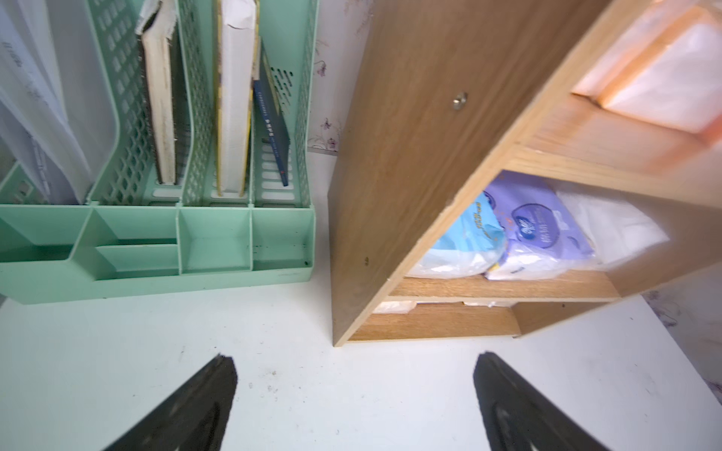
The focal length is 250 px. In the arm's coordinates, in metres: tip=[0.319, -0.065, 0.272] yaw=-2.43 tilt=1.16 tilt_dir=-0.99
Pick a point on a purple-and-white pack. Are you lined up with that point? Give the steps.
Purple-and-white pack: pixel (547, 248)
Going straight down, the gripper lands at: (292, 414)
Gap right in the picture ≈ 0.200 m
Gap up in the picture ≈ 0.110 m
Picture right, in the arm's axes = (cos(yaw), sin(yaw)) = (cos(-2.43), sin(-2.43)) = (-0.757, -0.653)
Picture up, in the arm's axes = (-sin(yaw), cos(yaw)) = (0.653, -0.757)
Move = gap right × picture right + gap up × picture up = 0.200 × (-0.757, -0.653) + 0.110 × (0.653, -0.757) = (-0.080, -0.214) m
New position = tip + move = (0.319, -0.065) + (-0.080, -0.214) = (0.239, -0.279) m
Length of the move = √((-0.080)² + (-0.214)²) = 0.228 m
Lined up (within 0.02 m)? 0.228 ≥ 0.02, so no
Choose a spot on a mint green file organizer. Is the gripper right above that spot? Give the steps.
Mint green file organizer: pixel (261, 241)
Going straight down, the gripper lands at: (292, 414)
Gap right in the picture ≈ -0.079 m
Gap up in the picture ≈ 0.202 m
Picture right, in the arm's axes = (cos(yaw), sin(yaw)) = (cos(-2.43), sin(-2.43)) = (-0.757, -0.653)
Picture up, in the arm's axes = (-sin(yaw), cos(yaw)) = (0.653, -0.757)
Move = gap right × picture right + gap up × picture up = -0.079 × (-0.757, -0.653) + 0.202 × (0.653, -0.757) = (0.192, -0.101) m
New position = tip + move = (0.319, -0.065) + (0.192, -0.101) = (0.511, -0.166) m
Length of the move = √(0.192² + (-0.101)²) = 0.217 m
Lined up (within 0.02 m)? 0.217 ≥ 0.02, so no
